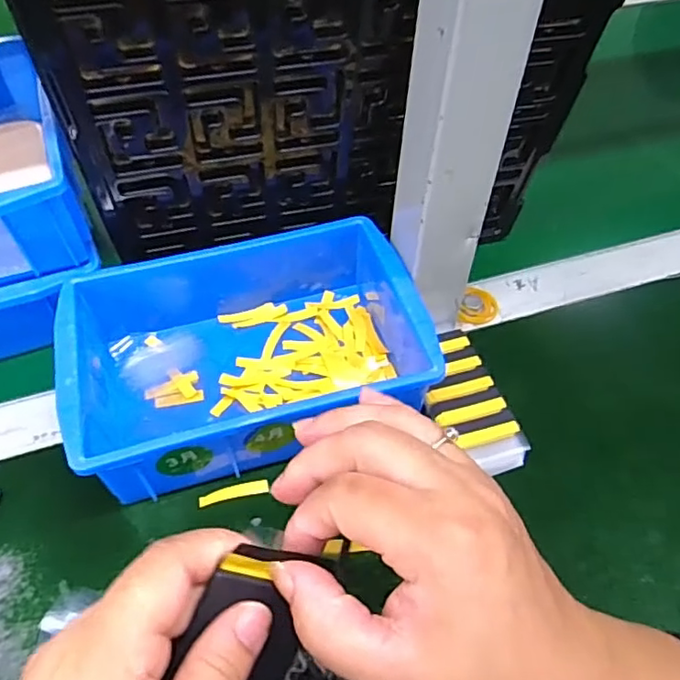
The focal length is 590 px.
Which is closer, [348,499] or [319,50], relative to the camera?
[348,499]

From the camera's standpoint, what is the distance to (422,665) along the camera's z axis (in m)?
0.176

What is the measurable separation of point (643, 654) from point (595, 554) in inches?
5.06

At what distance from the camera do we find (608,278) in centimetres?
44.8

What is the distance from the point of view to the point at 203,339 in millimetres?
395

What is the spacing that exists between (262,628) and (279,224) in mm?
263

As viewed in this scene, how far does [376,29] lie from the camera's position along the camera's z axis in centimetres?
30.1

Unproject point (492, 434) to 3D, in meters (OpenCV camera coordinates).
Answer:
(0.089, 0.056, 0.347)

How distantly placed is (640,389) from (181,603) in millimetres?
311

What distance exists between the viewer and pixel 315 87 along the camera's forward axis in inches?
12.45

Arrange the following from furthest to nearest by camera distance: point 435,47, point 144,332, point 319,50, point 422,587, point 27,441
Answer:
point 144,332
point 27,441
point 319,50
point 435,47
point 422,587

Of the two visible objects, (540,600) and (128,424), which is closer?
(540,600)

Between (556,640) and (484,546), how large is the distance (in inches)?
1.49

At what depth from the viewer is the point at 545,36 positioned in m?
0.328

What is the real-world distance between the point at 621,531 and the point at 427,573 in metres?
0.199

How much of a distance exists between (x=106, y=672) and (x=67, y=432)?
0.498 ft

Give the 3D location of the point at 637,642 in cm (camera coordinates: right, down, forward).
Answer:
(10.1, 10.2, 20.0)

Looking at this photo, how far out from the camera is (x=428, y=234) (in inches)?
13.02

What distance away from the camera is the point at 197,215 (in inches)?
14.64

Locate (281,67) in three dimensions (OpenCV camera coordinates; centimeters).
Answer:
(-2.9, -13.7, 29.9)

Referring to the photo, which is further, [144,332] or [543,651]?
[144,332]

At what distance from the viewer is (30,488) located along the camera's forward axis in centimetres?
33.1

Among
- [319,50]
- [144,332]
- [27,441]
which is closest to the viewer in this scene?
[319,50]
